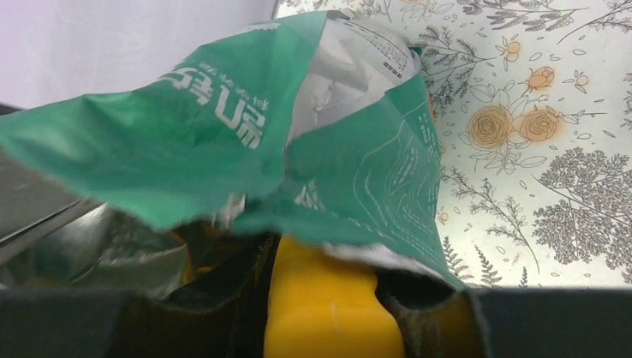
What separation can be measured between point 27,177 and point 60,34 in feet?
1.65

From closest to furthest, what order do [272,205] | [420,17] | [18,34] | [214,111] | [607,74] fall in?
1. [272,205]
2. [214,111]
3. [607,74]
4. [420,17]
5. [18,34]

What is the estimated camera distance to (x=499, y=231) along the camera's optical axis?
323 mm

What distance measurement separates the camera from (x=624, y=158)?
265 millimetres

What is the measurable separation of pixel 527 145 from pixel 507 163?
0.02 metres

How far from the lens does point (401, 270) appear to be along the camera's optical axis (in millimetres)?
90

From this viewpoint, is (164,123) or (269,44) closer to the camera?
(164,123)

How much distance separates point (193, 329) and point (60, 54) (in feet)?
1.92

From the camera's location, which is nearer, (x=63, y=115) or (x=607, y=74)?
(x=63, y=115)

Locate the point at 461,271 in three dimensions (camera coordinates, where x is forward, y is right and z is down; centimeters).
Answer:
(34.5, 13.6, 8.7)

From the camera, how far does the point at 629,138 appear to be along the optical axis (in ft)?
0.87

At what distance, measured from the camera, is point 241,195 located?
88 mm

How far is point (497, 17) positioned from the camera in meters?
0.34

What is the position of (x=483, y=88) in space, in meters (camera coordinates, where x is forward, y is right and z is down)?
(0.341, 0.155, -0.084)

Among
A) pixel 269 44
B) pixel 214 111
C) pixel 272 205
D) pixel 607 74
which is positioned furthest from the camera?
pixel 607 74

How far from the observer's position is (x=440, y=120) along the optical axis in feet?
1.21

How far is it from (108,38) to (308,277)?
573 mm

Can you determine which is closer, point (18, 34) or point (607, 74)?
point (607, 74)

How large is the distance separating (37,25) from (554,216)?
0.62 meters

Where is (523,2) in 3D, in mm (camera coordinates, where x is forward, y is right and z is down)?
(321, 182, -155)

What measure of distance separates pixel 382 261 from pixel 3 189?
0.345 ft

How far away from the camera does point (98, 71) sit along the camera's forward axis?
1.741 ft

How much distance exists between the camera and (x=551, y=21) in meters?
0.30
